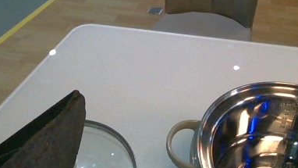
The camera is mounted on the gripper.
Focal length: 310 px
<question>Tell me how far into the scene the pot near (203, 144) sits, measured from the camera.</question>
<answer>36.2cm</answer>
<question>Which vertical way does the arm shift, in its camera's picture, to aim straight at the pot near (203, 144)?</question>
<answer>down</answer>
